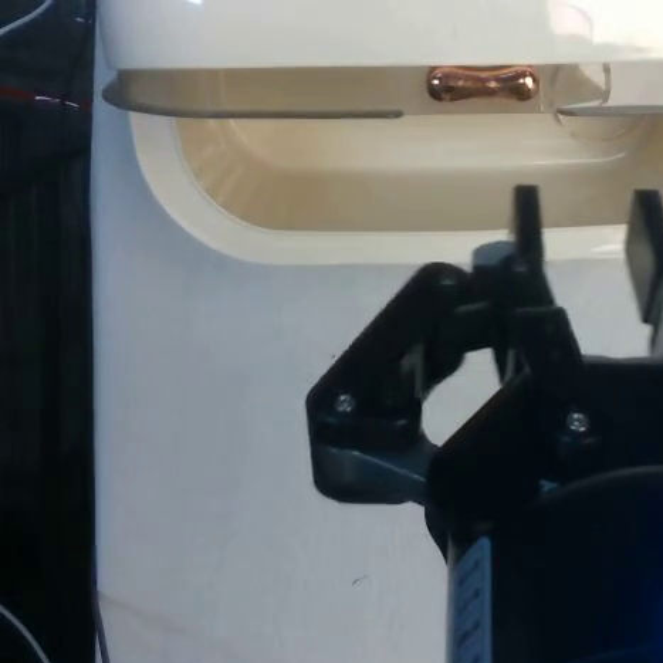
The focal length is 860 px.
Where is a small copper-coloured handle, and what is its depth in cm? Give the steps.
Position in the image: (449, 84)
Edges: (428, 83), (538, 83)
Apparent size = 538 − 428 = 110 px
Actual size ≈ 4.4 cm
Distance = focal length × actual size / apparent size = 860 × 4.4 / 110 = 34.4 cm
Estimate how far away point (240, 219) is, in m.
0.489
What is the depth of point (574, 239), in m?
0.501
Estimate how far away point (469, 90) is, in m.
0.340
